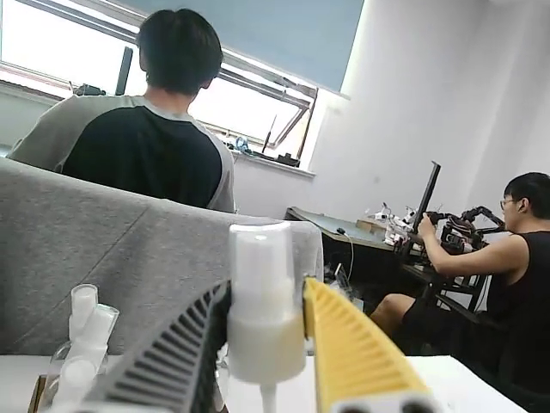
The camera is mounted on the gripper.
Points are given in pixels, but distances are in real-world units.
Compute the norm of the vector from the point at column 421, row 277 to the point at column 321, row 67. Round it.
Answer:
The point at column 421, row 277 and the point at column 321, row 67 are 1.4 metres apart.
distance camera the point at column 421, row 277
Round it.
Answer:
The distance from the camera to the point at column 421, row 277 is 2.0 metres.
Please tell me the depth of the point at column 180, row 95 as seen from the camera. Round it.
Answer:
Measured from the camera, the point at column 180, row 95 is 0.8 metres away.
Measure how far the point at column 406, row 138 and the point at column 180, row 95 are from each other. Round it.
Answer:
Measured point to point, the point at column 406, row 138 and the point at column 180, row 95 are 2.4 metres apart.
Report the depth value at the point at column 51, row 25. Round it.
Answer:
The range from the camera to the point at column 51, row 25 is 2.1 metres.
